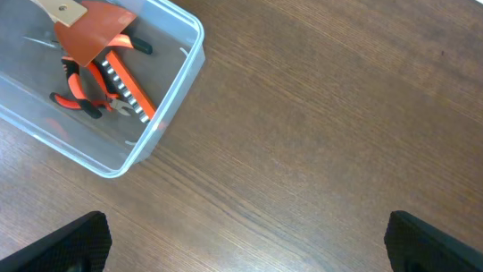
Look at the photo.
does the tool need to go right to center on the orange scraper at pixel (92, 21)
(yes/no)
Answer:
no
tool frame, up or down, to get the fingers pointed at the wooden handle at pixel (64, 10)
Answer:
up
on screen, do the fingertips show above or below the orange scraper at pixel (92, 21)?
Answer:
below
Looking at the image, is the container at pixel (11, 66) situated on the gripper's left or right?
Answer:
left
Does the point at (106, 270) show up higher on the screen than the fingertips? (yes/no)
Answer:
no
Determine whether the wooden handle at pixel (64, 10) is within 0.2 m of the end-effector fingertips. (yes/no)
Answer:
no
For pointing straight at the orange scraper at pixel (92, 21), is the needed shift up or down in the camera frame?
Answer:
up
